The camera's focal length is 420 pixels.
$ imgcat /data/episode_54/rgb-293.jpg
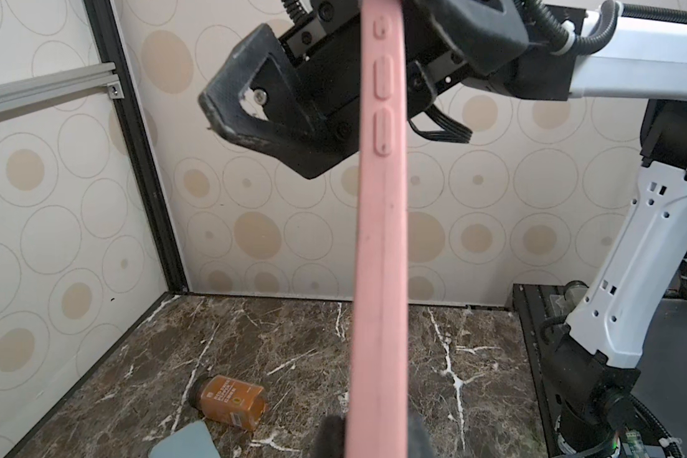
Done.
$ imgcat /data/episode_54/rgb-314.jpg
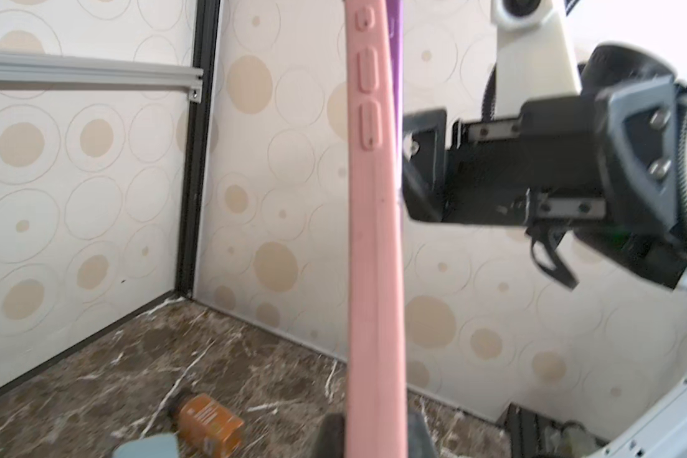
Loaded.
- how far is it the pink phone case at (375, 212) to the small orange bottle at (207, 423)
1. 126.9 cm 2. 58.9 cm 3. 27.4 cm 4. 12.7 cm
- 2. 58.9 cm
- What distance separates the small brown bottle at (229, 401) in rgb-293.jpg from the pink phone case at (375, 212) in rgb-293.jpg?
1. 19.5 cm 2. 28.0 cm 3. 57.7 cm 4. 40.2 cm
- 3. 57.7 cm
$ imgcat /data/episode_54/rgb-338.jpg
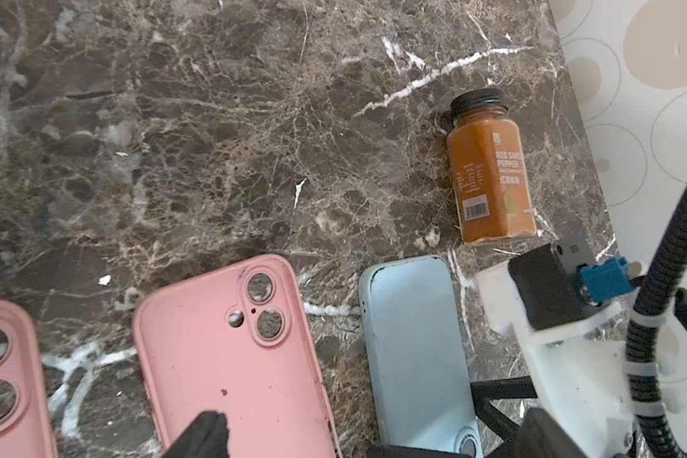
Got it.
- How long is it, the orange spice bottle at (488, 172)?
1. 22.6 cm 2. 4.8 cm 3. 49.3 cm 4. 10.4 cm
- 4. 10.4 cm
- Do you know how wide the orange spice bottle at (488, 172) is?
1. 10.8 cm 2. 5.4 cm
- 2. 5.4 cm
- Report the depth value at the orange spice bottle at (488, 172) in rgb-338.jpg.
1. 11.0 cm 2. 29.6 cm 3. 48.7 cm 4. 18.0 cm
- 2. 29.6 cm
